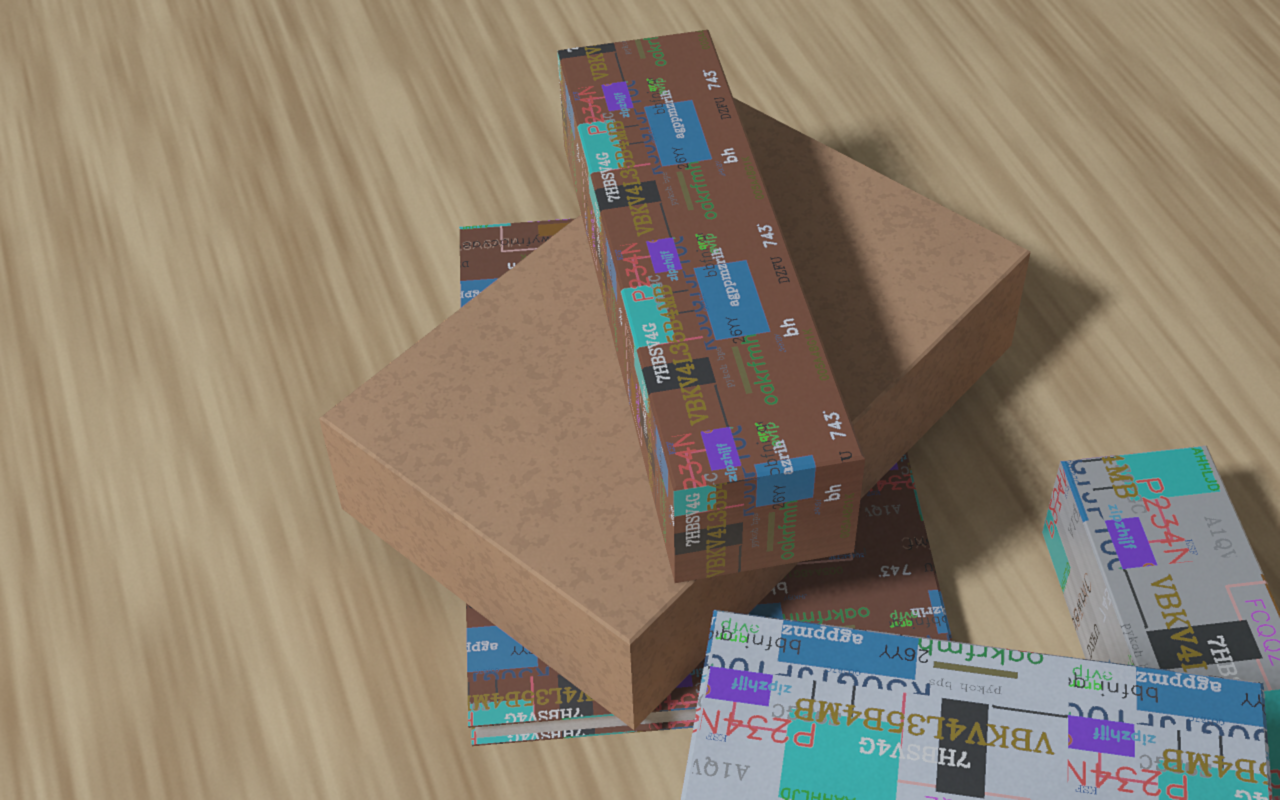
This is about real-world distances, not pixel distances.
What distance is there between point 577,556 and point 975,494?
0.15 meters

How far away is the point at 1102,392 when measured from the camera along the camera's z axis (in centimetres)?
56.0

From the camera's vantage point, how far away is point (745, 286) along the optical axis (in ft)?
1.51

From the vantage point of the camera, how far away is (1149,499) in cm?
48.5

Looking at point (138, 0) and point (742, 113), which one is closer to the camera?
point (742, 113)

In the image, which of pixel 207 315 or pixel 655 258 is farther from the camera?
pixel 207 315

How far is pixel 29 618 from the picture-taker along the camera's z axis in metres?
0.51

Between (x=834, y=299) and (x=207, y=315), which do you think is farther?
(x=207, y=315)

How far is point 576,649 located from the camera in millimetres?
461

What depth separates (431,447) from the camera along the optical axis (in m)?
0.48

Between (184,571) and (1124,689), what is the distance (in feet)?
1.03

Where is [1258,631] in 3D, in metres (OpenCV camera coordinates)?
(0.165, 0.062, 0.455)

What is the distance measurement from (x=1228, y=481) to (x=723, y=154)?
0.628 ft

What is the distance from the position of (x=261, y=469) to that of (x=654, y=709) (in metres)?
0.16

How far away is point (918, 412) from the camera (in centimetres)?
52.0

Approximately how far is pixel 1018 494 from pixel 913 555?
5.0cm

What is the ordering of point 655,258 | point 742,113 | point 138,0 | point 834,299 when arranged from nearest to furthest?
point 655,258, point 834,299, point 742,113, point 138,0

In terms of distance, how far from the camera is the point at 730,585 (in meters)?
0.47

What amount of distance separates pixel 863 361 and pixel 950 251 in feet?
0.18

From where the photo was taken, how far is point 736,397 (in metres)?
0.43

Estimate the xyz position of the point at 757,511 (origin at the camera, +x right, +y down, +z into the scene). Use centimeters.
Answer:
(3.0, 2.8, 42.9)

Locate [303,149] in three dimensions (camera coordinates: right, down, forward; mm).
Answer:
(-128, -96, 650)

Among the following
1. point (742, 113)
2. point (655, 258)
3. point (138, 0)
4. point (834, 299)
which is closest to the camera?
point (655, 258)
